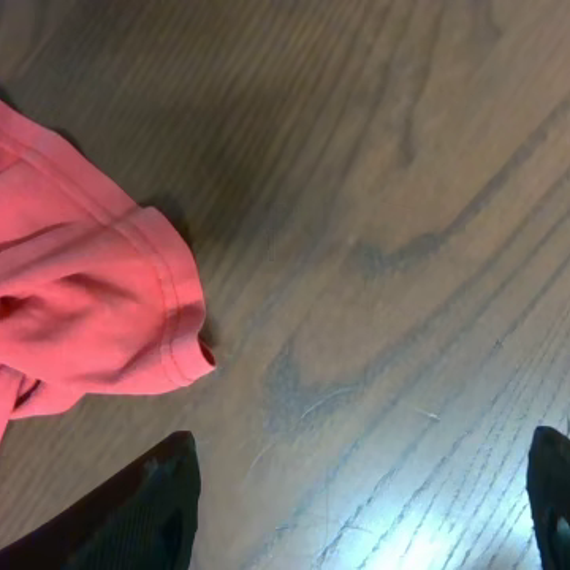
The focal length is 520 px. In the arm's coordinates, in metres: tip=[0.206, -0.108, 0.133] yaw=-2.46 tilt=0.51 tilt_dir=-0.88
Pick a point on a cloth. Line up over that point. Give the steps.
Cloth: at (32, 292)
Going straight down, the gripper lands at: (362, 383)
Error right in the image ≈ -0.144 m
Error up in the image ≈ 0.040 m
Image right, in the arm's axes = (cos(yaw), sin(yaw)) = (cos(-2.46), sin(-2.46)) = (-0.777, -0.630)
Image up, in the arm's axes = (-sin(yaw), cos(yaw)) = (0.630, -0.777)
Move = error right · image right + error up · image up = -0.144 · (-0.777, -0.630) + 0.040 · (0.630, -0.777) = (0.137, 0.060) m
Goal = tip + move = (0.206, -0.108) + (0.137, 0.060) = (0.343, -0.048) m
Length of the move = √(0.137² + 0.060²) = 0.150 m
Lined up already (within 0.02 m)? 0.150 ≥ 0.02, so no
